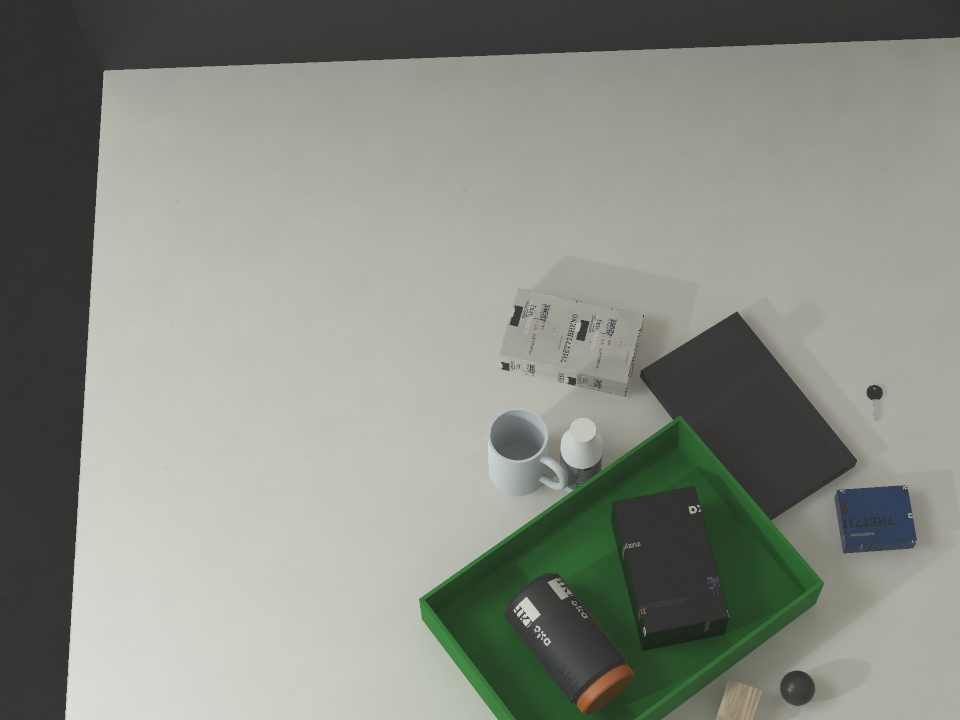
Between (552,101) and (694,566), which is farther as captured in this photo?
(552,101)

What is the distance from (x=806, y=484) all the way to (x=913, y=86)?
0.60 m

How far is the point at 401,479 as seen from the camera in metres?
2.38

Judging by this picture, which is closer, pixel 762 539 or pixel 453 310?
pixel 762 539

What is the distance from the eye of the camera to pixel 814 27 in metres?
2.60

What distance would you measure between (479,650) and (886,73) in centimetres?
95.9

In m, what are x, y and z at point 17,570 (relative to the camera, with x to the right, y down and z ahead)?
(-0.746, 0.340, 3.172)

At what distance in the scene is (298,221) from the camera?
2533 millimetres

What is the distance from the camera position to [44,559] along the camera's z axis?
3180 mm

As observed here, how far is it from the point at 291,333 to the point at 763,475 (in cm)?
61.1

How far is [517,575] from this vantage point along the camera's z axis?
2317mm

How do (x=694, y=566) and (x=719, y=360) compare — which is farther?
(x=719, y=360)

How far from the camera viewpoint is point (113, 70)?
2.64 meters

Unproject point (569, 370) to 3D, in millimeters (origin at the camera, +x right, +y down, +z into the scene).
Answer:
(109, 13, 2390)

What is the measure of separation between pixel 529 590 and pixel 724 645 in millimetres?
242

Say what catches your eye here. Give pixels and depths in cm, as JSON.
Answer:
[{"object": "box", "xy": [571, 342], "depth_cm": 240.6}]

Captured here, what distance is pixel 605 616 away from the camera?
2.29 meters

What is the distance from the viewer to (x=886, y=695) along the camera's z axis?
7.379 feet
